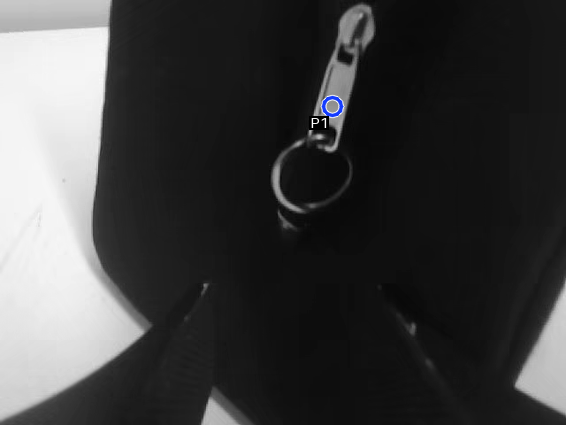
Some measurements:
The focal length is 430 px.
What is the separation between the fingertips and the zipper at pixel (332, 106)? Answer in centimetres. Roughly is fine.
approx. 6cm
